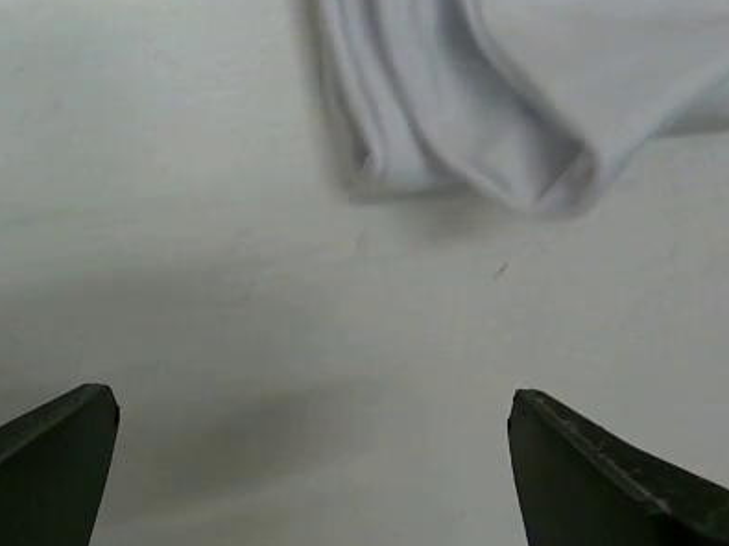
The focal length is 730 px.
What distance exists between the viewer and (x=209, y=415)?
22.0 centimetres

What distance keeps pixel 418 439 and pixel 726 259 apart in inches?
5.58

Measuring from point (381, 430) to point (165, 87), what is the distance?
12.9 cm

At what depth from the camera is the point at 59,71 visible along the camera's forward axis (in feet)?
0.61

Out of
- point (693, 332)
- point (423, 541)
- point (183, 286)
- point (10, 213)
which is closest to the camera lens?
point (10, 213)

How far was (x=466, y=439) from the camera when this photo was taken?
0.850 ft

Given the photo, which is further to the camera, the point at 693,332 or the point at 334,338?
the point at 693,332

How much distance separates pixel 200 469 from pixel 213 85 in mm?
116

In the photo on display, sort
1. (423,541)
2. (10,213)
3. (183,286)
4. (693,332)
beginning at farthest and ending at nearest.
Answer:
(693,332) → (423,541) → (183,286) → (10,213)

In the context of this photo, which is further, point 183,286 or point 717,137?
point 717,137

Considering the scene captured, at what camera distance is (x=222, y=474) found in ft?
0.74

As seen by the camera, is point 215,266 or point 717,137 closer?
point 215,266

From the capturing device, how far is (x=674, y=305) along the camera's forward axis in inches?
11.12

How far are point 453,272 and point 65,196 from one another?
0.399ft

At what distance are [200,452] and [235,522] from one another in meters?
0.03

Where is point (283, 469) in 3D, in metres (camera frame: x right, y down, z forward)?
(-0.027, 0.065, 0.234)

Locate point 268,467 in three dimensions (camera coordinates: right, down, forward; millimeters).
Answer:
(-31, 63, 232)

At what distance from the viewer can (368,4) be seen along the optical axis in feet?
0.70

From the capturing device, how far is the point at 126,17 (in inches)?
7.40

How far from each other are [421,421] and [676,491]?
165mm

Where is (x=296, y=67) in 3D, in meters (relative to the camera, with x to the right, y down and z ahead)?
(-0.019, -0.058, 0.208)

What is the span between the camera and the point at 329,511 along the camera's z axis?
9.61 inches

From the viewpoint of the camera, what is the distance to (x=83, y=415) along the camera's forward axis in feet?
0.42
